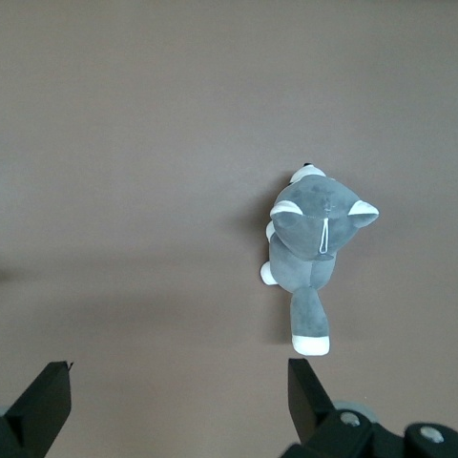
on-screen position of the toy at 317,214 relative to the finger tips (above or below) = Above
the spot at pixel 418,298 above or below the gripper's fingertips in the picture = Above
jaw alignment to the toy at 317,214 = Right: 0.16 meters / up: 0.04 meters
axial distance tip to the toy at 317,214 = 0.31 meters
